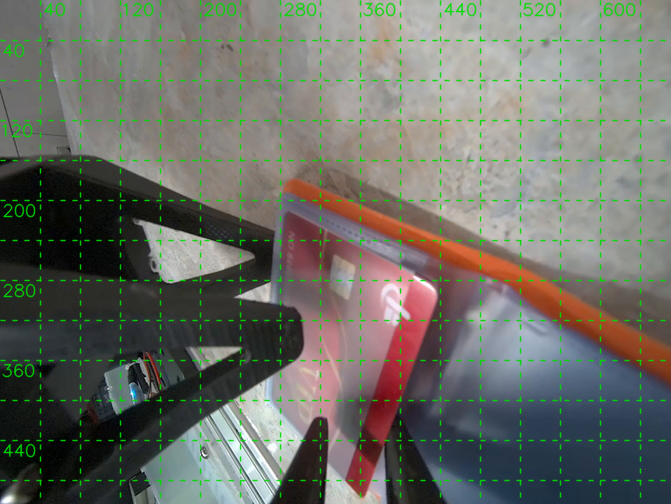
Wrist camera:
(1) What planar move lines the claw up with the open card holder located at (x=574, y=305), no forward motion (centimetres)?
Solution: right 4.7, then up 5.5
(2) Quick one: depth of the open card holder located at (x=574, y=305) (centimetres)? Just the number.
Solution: 5.9
